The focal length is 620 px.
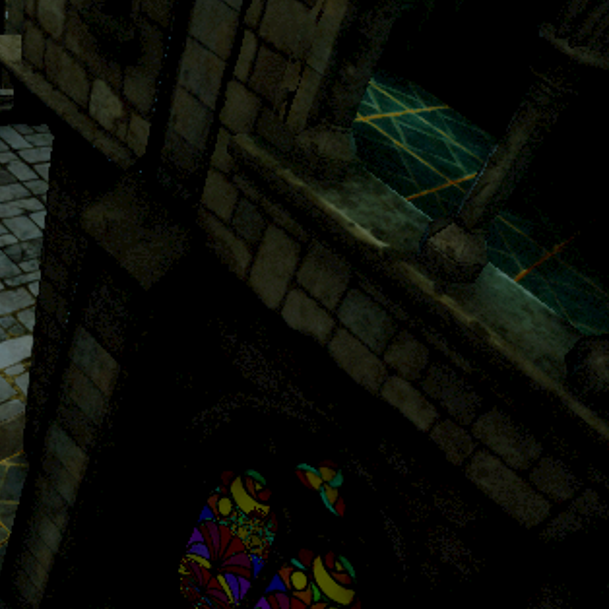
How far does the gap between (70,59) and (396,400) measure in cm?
344

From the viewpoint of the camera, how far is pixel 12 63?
16.9ft

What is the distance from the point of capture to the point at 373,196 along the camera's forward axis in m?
3.60

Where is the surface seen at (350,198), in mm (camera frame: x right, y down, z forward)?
(269, -577, 3481)

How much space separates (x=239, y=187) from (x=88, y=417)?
2506mm

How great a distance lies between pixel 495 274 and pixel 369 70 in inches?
50.4

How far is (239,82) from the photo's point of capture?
3662 mm

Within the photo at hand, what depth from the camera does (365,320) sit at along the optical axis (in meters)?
3.62

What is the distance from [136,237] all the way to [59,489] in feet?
9.25

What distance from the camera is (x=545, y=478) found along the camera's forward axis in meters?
3.15

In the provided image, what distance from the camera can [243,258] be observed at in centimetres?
409

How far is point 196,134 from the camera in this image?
13.3ft

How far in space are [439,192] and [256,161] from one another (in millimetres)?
3394

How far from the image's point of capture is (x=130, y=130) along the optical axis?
4.61m

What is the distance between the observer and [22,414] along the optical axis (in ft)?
30.2

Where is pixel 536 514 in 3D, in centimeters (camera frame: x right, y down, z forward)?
(128, 117, 326)

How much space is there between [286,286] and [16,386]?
7132mm

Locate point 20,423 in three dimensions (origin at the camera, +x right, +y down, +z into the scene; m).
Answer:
(-3.97, 1.72, 9.09)
